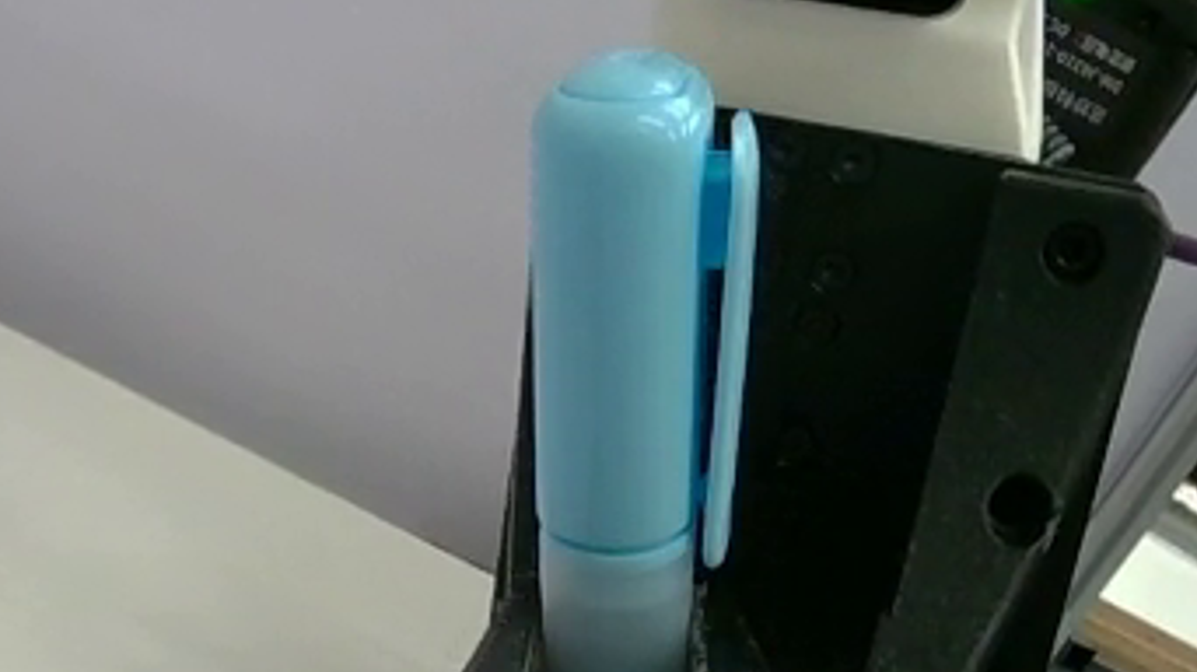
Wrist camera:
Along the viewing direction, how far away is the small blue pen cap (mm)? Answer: Roughly 102 millimetres.
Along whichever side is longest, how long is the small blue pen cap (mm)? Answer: 42 millimetres.
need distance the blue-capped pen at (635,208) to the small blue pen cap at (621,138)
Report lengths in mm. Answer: About 6 millimetres.
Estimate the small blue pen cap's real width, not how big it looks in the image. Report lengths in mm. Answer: The small blue pen cap: about 14 millimetres.
